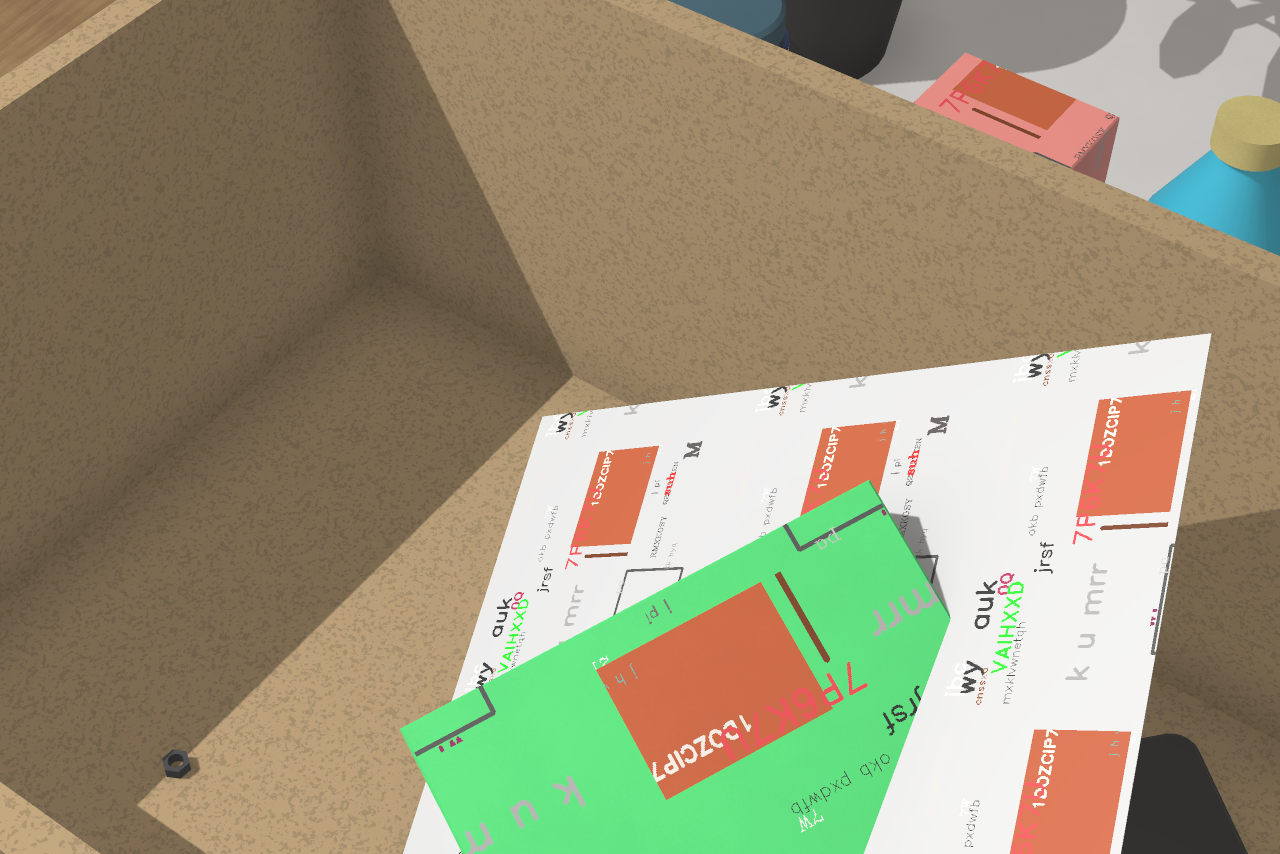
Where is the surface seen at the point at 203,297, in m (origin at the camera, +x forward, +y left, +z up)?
(0.858, 0.188, 0.056)

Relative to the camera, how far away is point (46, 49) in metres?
0.735

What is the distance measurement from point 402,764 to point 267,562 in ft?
0.395

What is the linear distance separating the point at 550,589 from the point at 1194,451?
0.244 metres

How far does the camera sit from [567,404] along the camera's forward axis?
91.2 cm

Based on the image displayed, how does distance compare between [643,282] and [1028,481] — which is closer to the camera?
[1028,481]

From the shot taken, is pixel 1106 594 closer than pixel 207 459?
Yes

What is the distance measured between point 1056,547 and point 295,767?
0.325 m

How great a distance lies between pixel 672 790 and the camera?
613 mm

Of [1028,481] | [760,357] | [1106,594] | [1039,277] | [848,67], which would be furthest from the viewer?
[848,67]

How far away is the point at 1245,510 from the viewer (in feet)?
2.370

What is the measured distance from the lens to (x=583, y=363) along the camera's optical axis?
0.914 meters

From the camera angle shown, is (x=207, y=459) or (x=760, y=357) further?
(x=207, y=459)

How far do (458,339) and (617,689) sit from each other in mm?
351

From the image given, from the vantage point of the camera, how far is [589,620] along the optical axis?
73.9 centimetres

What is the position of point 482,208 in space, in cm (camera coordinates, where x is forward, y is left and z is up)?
(88.6, 7.0, 9.7)

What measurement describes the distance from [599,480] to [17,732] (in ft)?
0.828

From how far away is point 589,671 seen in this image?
0.623 m

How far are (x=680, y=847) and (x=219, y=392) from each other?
0.383m

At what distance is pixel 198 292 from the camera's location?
2.802 ft

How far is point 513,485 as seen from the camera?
0.879m

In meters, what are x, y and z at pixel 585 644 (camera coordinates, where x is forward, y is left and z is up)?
(0.626, 0.017, -0.068)

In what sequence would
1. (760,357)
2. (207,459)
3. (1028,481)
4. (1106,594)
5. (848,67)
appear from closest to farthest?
(1106,594), (1028,481), (760,357), (207,459), (848,67)
